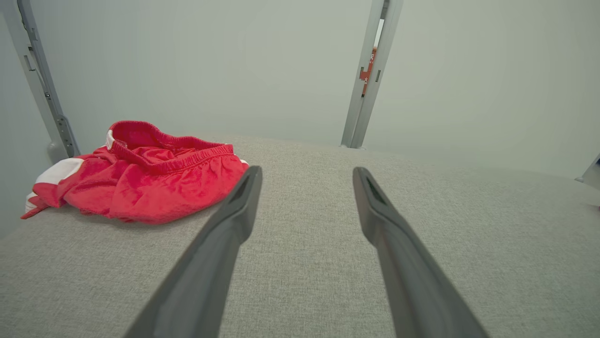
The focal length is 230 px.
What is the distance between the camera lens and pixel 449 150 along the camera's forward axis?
0.80m

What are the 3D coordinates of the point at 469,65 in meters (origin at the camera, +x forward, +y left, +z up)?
(0.664, -0.509, 0.288)

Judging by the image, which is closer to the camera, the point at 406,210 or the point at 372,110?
the point at 406,210

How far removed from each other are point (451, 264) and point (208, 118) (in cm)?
74.1

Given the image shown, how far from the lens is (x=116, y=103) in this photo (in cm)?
73.5

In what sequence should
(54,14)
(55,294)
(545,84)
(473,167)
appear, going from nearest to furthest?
(55,294), (473,167), (54,14), (545,84)

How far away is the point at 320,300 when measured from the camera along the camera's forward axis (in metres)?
0.20

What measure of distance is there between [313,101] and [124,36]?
22.98 inches

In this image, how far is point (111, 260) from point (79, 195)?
8.8 cm

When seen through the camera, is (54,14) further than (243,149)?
Yes

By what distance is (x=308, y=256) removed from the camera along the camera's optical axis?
232mm

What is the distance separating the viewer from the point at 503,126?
75.5cm

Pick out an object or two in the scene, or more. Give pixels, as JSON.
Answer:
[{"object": "crumpled red garment", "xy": [150, 182]}]

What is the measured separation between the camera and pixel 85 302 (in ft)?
0.57

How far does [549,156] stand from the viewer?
0.81 metres

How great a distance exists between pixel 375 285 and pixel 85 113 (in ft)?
3.30

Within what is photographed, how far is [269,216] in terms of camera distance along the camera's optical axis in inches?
10.70

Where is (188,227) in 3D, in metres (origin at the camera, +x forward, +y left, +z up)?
(0.246, 0.120, -0.072)
